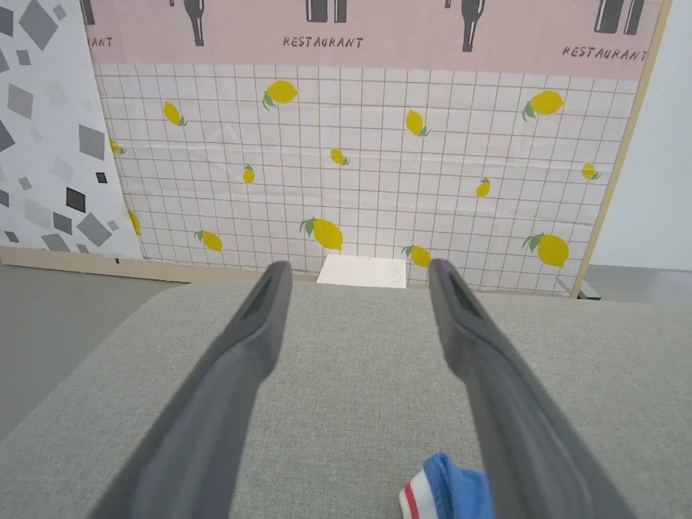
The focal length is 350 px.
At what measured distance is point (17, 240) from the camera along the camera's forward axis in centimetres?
113.3

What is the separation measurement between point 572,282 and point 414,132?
1.960 feet

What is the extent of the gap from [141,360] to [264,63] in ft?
2.277

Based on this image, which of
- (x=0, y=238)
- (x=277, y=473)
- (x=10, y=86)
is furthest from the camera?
(x=0, y=238)

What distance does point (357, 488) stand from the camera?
0.762ft

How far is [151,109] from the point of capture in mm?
855

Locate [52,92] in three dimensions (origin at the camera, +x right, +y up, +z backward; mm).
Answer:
(-756, 430, -860)

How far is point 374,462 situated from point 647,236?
1223 mm

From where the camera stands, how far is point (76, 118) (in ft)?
2.911

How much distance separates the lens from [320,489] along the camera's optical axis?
23.2cm

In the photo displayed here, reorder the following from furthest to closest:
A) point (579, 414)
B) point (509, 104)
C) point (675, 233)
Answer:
1. point (675, 233)
2. point (509, 104)
3. point (579, 414)

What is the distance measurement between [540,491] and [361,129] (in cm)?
84.4

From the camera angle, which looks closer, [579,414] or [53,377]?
[579,414]

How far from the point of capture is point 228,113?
2.752 feet

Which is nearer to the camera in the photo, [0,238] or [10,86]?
[10,86]

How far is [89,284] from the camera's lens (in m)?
1.129

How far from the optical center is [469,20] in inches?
27.40

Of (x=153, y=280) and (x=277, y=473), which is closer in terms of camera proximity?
(x=277, y=473)

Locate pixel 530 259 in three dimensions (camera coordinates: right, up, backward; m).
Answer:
(0.490, 0.000, -0.931)

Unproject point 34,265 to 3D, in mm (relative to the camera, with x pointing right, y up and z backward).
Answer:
(-1073, -22, -1179)

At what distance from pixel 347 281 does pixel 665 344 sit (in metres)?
0.619

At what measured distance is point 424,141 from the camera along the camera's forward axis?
822 mm

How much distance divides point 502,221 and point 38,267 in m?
1.504
